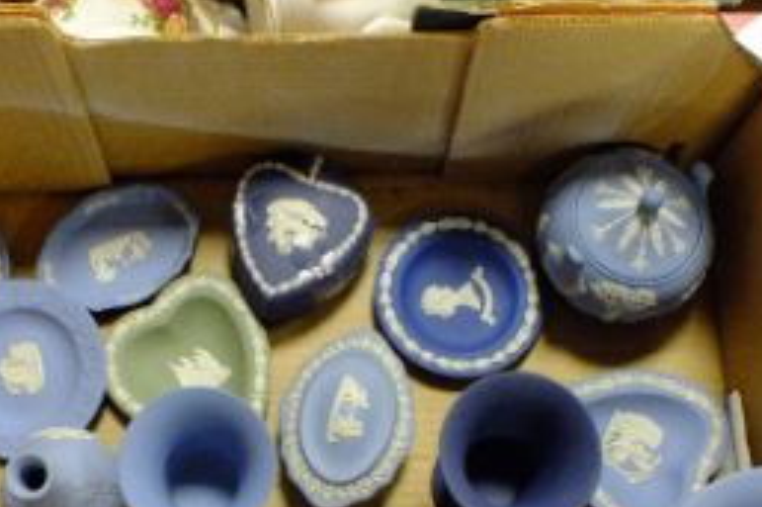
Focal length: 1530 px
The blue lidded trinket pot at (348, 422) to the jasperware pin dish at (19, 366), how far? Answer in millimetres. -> 200 millimetres
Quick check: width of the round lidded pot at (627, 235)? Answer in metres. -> 0.101 metres
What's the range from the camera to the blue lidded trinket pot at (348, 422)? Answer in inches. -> 34.1 inches
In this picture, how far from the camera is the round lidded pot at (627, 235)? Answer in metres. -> 0.867 metres
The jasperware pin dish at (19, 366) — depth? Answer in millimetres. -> 903 millimetres
